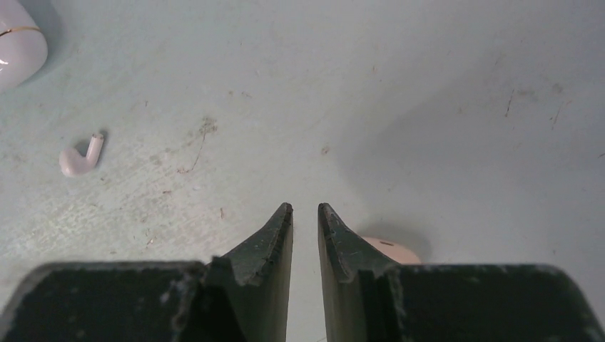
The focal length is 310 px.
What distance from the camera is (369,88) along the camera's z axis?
17.4 centimetres

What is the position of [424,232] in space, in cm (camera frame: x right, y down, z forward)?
(7.7, 3.9, 19.7)

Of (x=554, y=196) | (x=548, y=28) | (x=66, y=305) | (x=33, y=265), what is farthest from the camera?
(x=33, y=265)

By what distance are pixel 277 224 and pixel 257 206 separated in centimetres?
8.7

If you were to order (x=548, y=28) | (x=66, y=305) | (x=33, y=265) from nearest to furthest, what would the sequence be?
(x=66, y=305) < (x=548, y=28) < (x=33, y=265)

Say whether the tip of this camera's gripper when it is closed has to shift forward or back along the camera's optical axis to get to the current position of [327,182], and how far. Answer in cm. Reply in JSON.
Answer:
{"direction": "forward", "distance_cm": 4.1}

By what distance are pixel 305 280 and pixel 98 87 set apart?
0.580 ft

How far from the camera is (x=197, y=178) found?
0.192 m

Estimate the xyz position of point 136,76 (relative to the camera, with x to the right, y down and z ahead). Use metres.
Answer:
(-0.097, -0.055, 0.176)

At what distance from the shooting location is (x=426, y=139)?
0.180 m

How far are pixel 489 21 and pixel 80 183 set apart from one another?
26.1cm

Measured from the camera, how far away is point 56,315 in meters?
0.032

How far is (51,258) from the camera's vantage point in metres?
0.213

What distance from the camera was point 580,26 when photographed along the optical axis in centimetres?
16.1

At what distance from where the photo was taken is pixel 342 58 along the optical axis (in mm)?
170

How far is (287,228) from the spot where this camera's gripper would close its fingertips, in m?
0.036

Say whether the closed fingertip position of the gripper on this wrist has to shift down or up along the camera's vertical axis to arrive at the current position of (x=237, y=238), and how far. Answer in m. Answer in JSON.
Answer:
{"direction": "down", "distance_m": 0.026}

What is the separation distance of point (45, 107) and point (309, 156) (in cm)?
16.2

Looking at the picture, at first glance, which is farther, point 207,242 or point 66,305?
point 207,242

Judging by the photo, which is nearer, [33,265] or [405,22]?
[405,22]

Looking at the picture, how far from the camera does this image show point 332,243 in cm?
9.2

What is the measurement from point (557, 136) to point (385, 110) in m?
0.102

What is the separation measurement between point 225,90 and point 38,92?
11.3 cm

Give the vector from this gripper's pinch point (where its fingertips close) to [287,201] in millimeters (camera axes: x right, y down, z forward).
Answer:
(-10, 1, 45)

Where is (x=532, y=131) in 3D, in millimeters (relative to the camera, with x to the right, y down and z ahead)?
(132, -23, 177)

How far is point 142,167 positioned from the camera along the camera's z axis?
19.1 cm

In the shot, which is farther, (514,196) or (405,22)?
(514,196)
